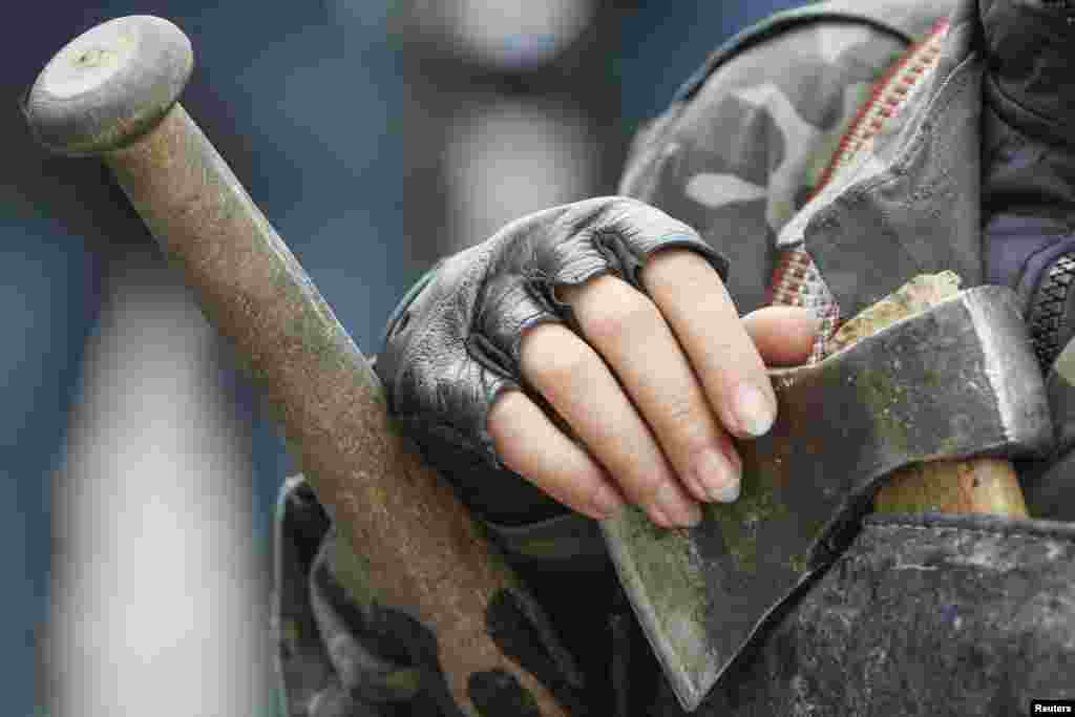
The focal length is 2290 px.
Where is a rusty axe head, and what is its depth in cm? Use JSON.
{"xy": [829, 473], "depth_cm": 65.0}
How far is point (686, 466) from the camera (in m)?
0.650
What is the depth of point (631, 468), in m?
0.648
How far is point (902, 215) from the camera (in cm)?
69.8
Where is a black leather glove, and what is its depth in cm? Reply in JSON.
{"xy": [492, 325], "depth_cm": 67.5}
